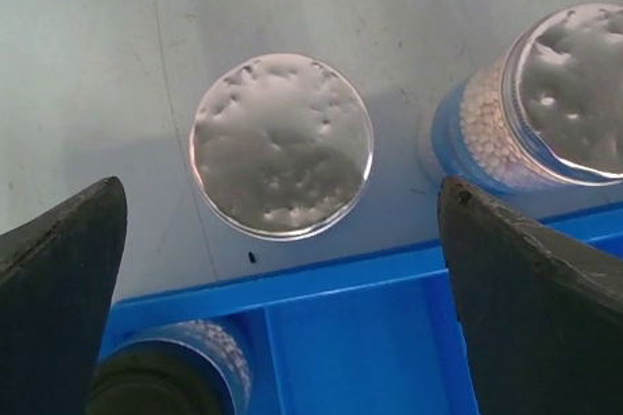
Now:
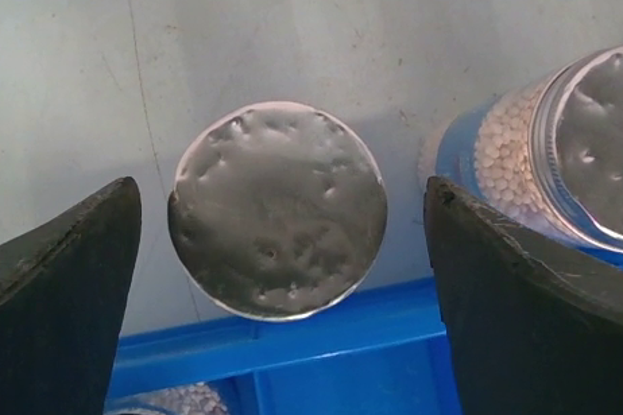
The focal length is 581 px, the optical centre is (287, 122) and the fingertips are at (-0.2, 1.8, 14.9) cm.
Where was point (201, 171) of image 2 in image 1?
[217, 111]
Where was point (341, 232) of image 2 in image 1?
[335, 161]
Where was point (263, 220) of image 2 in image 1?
[269, 151]
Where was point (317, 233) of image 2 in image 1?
[314, 162]
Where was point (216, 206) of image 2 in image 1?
[229, 140]
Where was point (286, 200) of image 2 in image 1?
[288, 134]
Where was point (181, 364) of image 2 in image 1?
[198, 300]
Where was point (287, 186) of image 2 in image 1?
[288, 123]
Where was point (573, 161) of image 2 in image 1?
[534, 101]
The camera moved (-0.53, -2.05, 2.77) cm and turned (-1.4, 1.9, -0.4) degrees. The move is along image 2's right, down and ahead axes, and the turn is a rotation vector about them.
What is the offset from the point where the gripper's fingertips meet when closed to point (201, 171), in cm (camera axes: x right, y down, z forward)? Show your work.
In image 1: (217, 111)
Lens distortion: small
Without the rotation = (217, 111) rotated by (1.4, -1.9, 0.4) degrees = (197, 96)
Shift in y = 96 - 171 = -75 px
Pixels from centre = 96 - 122 = -26 px
Depth = (focal length * move down - pixels from centre * move ahead) / shift = (581 * (-2.05) - (-26) * 2.77) / (-75) = (-1191.05 - (-72.02)) / (-75) = -1119.03 / (-75) = 14.9 cm
Right of the camera = (x - centre x) * depth / focal length = (201 - 287) * 14.9 / 581 = -2.2 cm
Down from the camera = (y - centre y) * depth / focal length = (171 - 122) * 14.9 / 581 = 1.3 cm
From the fingertips = (right, down, depth) - fingertips = (-2.2, 1.3, 14.9) - (-0.2, 1.8, 14.9) = (-2.0, -0.5, 0.0) cm
Is that point where the fingertips would close? maybe
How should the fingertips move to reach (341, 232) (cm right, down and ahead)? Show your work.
In image 1: (335, 161)
Lens distortion: small
Without the rotation = (335, 161) rotated by (1.4, -1.9, 0.4) degrees = (315, 147)
Shift in y = 147 - 232 = -85 px
Pixels from centre = 147 - 122 = 25 px
Depth = (focal length * move down - pixels from centre * move ahead) / shift = (581 * (-2.05) - 25 * 2.77) / (-85) = (-1191.05 - 69.25) / (-85) = -1260.3 / (-85) = 14.8 cm
Right of the camera = (x - centre x) * depth / focal length = (341 - 287) * 14.8 / 581 = 1.4 cm
Down from the camera = (y - centre y) * depth / focal length = (232 - 122) * 14.8 / 581 = 2.8 cm
From the fingertips = (right, down, depth) - fingertips = (1.4, 2.8, 14.8) - (-0.2, 1.8, 14.9) = (1.6, 1.0, -0.1) cm
Is that point where the fingertips would close? yes
